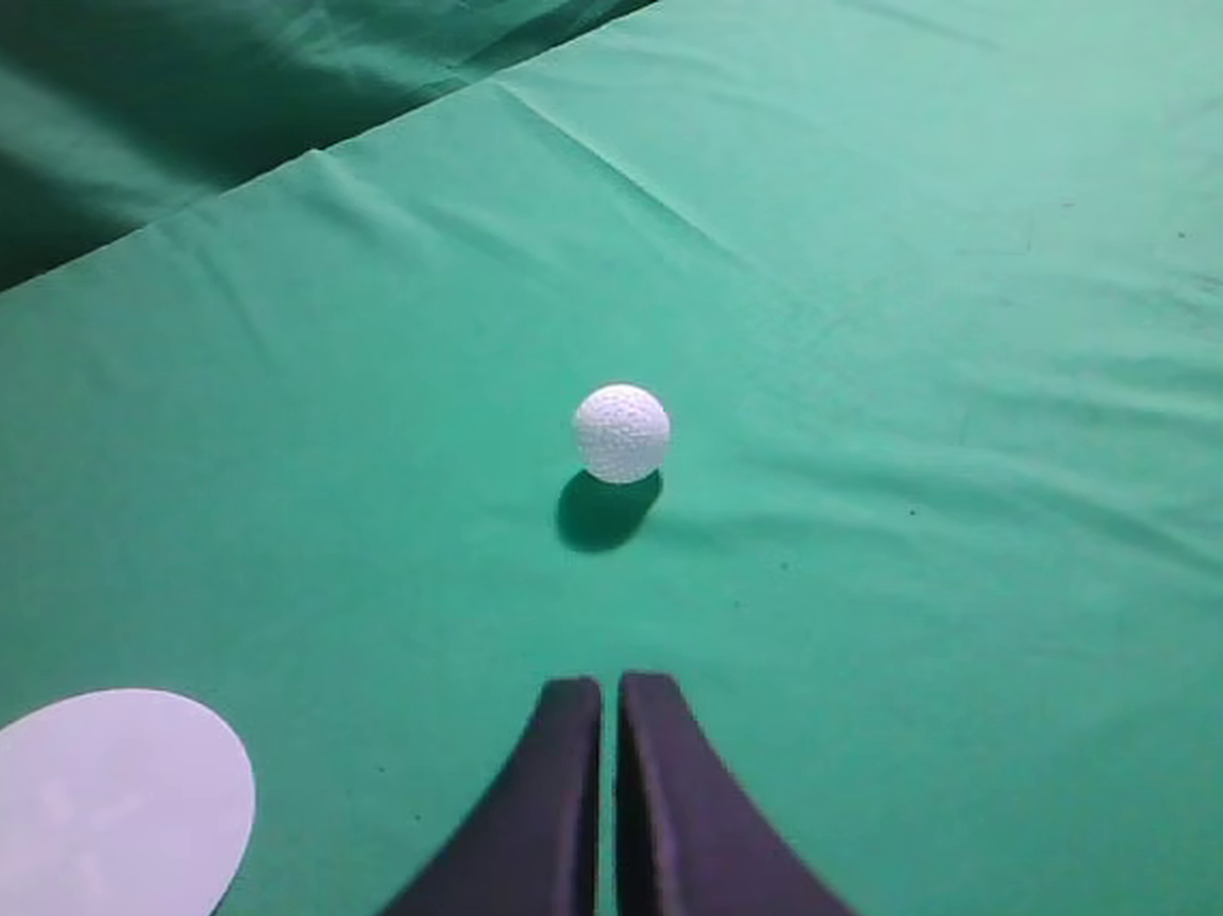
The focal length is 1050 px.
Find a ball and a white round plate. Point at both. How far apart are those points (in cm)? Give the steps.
Ball: at (621, 419), depth ~ 37.8 cm
White round plate: at (76, 848), depth ~ 32.8 cm
Offset in the image plane ~ 21.7 cm
Depth offset = 37.8 - 32.8 = 5.0 cm
Distance = sqrt(offset in the image plane**2 + depth offset**2) = sqrt(21.7**2 + 5.0**2) = 22.3 cm
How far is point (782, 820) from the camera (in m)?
0.31
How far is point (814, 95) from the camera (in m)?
0.55
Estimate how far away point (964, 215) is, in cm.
47.4
